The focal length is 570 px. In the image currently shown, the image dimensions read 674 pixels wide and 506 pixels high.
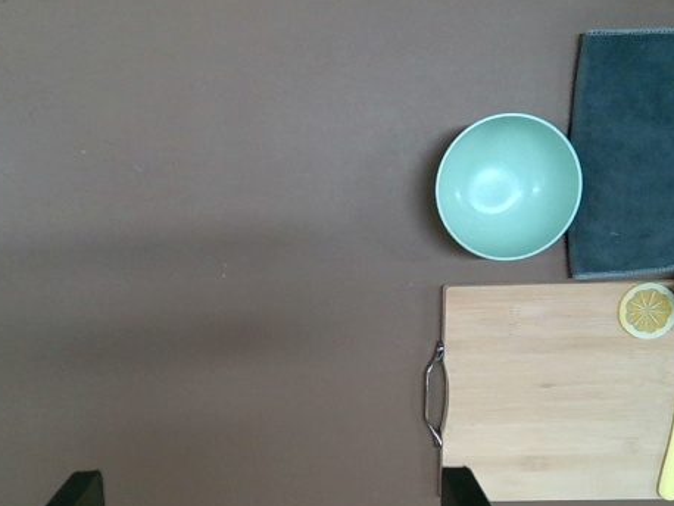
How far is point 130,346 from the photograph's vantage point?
0.590 meters

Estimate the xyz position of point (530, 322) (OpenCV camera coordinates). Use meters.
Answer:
(0.197, 0.072, 0.586)

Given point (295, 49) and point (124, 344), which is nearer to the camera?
point (295, 49)

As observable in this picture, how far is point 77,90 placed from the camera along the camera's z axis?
1.817 ft

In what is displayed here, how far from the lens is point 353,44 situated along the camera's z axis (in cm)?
55.4

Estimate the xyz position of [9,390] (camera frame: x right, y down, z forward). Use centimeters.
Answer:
(-35.5, 14.9, 59.4)

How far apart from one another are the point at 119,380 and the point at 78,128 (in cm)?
26.4

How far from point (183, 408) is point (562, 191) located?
1.448ft

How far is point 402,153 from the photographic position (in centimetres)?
56.9

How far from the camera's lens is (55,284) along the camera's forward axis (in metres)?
0.580

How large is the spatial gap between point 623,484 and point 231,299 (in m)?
0.462

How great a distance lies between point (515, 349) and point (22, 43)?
57.9cm

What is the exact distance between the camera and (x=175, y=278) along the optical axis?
581 mm

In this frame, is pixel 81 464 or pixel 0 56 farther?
pixel 81 464

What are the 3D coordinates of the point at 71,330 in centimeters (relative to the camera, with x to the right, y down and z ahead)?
(-28.1, 8.2, 58.6)

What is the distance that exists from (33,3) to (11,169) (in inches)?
6.41

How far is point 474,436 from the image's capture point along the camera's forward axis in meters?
0.601

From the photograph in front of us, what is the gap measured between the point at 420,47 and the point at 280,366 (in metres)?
0.349

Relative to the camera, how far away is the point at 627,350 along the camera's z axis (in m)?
0.592

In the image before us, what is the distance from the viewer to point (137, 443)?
0.605m
